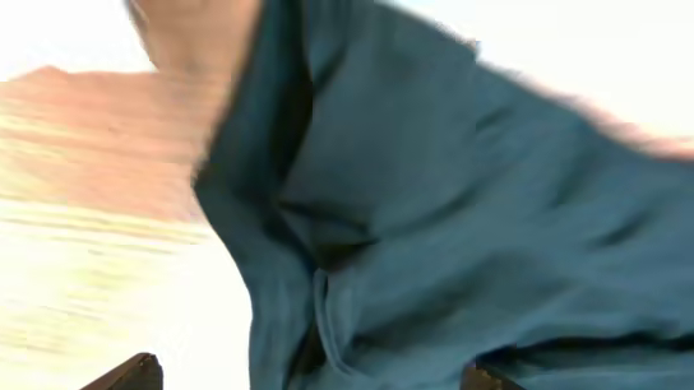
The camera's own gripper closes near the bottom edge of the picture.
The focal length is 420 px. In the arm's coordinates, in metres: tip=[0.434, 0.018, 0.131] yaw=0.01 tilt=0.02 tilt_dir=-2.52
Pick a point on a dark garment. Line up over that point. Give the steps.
Dark garment: at (449, 231)
Going straight down, the gripper lands at: (318, 177)
Gap right in the picture ≈ 0.074 m
Gap up in the picture ≈ -0.030 m
Picture right, in the arm's axes = (cos(yaw), sin(yaw)) = (cos(0.01), sin(0.01)) = (1.000, 0.010)
Picture up, in the arm's axes = (-sin(yaw), cos(yaw)) = (-0.010, 1.000)
Move = gap right × picture right + gap up × picture up = 0.074 × (1.000, 0.010) + (-0.030) × (-0.010, 1.000) = (0.074, -0.029) m
Goal = tip + move = (0.434, 0.018) + (0.074, -0.029) = (0.508, -0.011) m
Length of the move = √(0.074² + (-0.029)²) = 0.079 m
Lined up before the move (within 0.02 m)? 0.079 ≥ 0.02, so no
